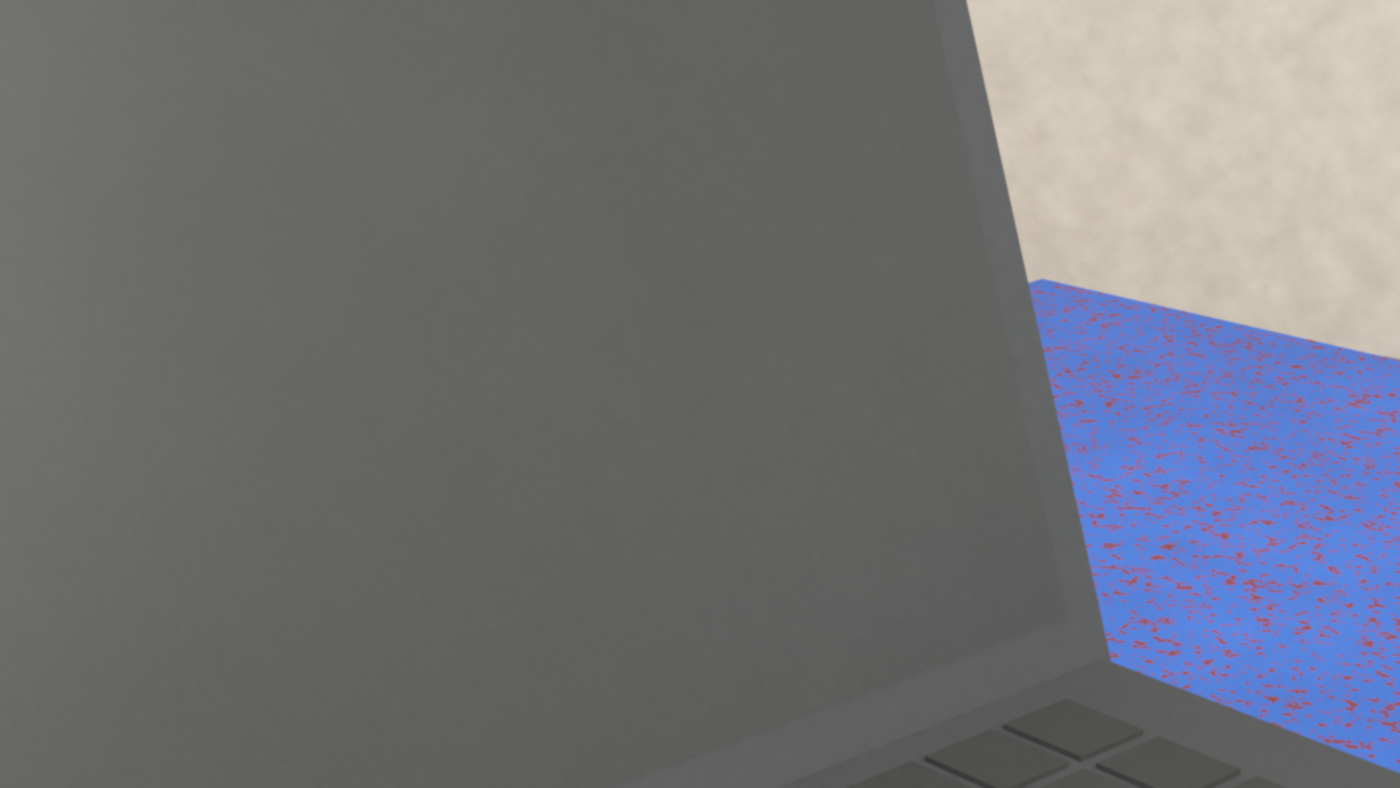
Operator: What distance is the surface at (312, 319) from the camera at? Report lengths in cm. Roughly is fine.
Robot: 36
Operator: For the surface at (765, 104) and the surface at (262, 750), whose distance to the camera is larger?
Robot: surface at (765, 104)
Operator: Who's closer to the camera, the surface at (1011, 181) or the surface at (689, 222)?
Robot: surface at (689, 222)
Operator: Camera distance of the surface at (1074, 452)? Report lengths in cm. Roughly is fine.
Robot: 60
